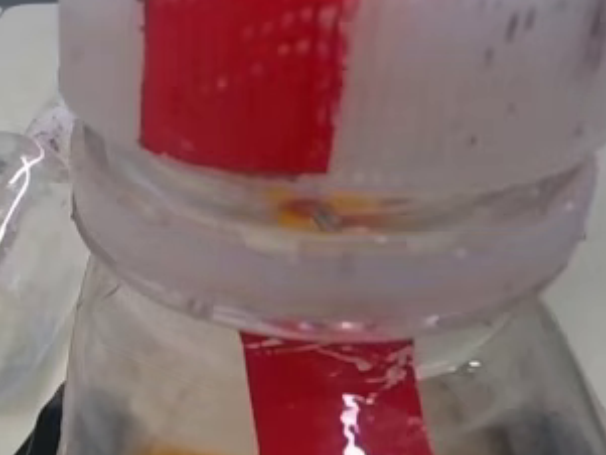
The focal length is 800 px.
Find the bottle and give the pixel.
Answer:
(345, 435)

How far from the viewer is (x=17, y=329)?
0.264 m

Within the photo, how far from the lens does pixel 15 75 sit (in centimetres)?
48.3

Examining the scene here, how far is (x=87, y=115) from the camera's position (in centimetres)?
6.6

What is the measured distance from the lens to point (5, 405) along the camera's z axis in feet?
0.814
